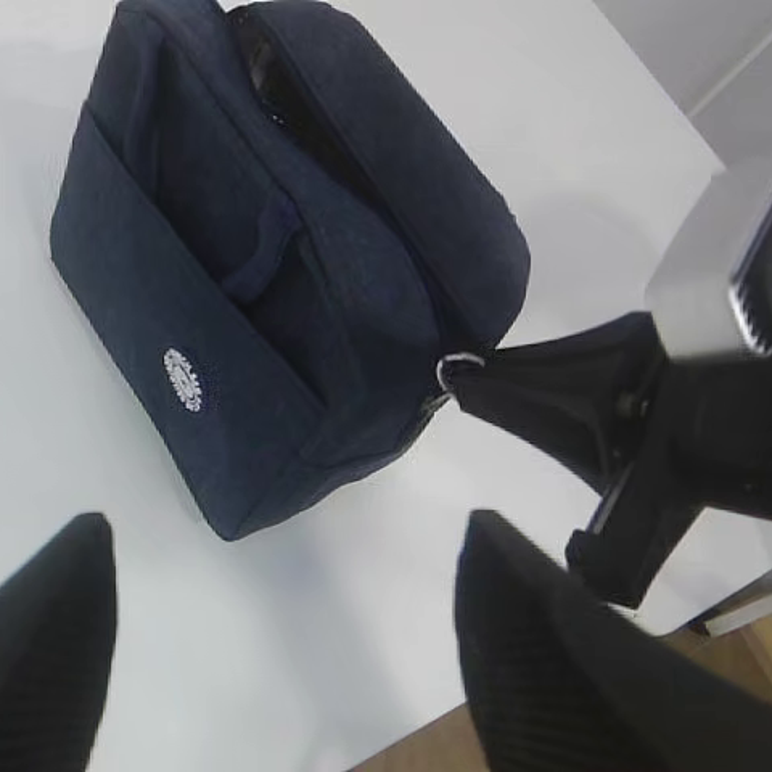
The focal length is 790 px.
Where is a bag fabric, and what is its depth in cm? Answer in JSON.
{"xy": [279, 237], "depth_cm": 29.8}
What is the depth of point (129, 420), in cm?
43.7
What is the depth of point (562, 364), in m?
0.263
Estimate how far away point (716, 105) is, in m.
1.231
